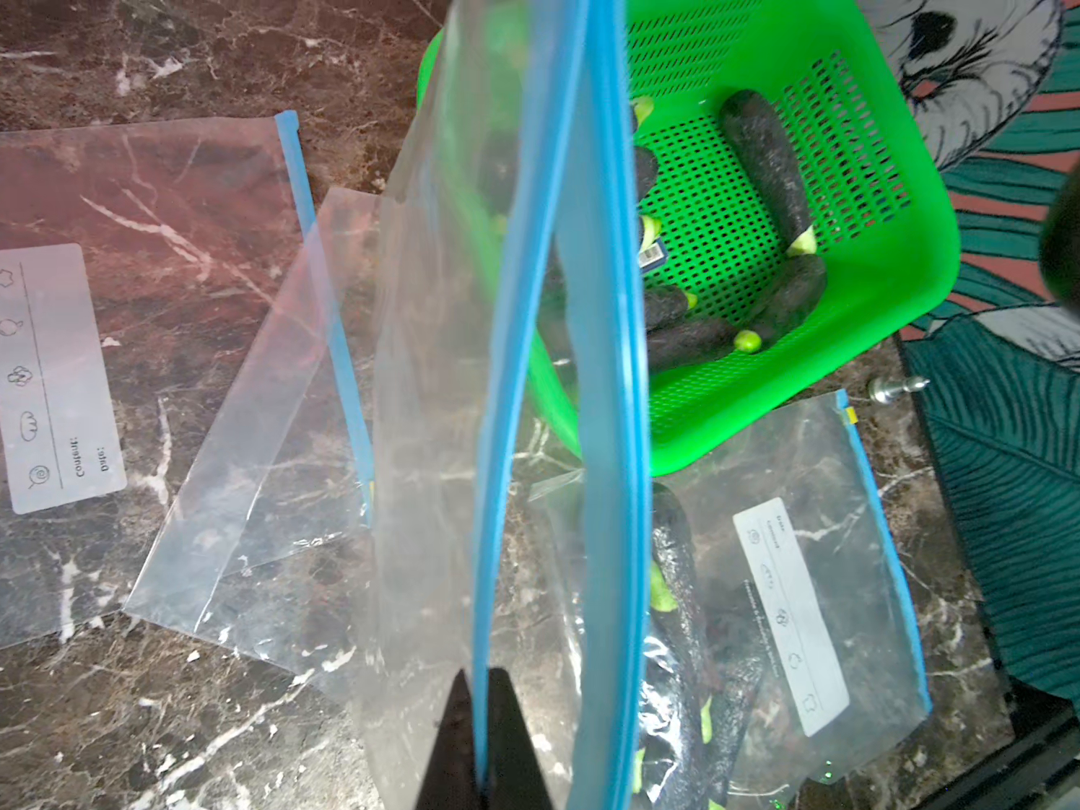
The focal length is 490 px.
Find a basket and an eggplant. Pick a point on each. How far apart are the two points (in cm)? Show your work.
Basket: at (795, 49), depth ≈ 39.4 cm
Eggplant: at (751, 128), depth ≈ 41.1 cm
Difference in the image plane ≈ 5.7 cm
Depth difference = 41.1 - 39.4 = 1.7 cm
Total distance = sqrt(difference in the image plane^2 + depth difference^2) = sqrt(5.7^2 + 1.7^2) = 5.9 cm
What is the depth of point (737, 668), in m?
0.330
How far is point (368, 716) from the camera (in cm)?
29.1
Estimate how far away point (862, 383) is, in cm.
45.2
